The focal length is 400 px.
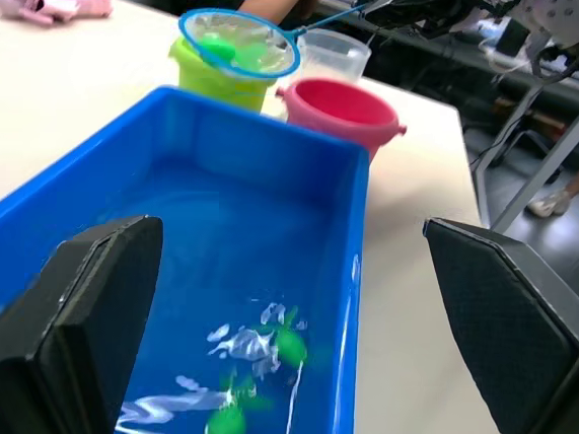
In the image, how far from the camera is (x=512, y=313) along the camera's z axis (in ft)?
0.23

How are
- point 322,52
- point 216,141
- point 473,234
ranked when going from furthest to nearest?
point 322,52 → point 216,141 → point 473,234

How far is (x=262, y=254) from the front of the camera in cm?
31.7

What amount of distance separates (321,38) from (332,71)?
60mm

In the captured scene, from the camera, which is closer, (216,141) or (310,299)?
(310,299)

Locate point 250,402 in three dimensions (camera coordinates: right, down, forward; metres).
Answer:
(-0.022, 0.102, 0.219)

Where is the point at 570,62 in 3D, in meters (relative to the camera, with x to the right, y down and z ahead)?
(0.266, -0.147, 0.371)

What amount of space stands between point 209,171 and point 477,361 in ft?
1.06

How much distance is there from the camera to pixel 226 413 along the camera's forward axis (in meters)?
0.21

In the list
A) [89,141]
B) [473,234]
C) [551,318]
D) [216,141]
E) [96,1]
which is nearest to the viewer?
[551,318]

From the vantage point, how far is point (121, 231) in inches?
2.99

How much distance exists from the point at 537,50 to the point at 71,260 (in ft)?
1.59

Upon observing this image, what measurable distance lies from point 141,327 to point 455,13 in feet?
1.24

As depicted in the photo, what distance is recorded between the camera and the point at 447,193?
1.634 ft

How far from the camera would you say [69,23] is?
67.1cm

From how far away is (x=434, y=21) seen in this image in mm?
363

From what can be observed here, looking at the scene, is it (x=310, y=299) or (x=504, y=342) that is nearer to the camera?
(x=504, y=342)

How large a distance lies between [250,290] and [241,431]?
9.6 cm

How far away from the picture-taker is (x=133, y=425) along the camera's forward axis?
197 millimetres

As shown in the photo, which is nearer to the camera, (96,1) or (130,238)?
(130,238)

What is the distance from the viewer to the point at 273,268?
30.5cm

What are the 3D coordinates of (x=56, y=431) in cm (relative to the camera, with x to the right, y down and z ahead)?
(-3.5, 3.2, 5.9)

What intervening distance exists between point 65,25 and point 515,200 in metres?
1.39
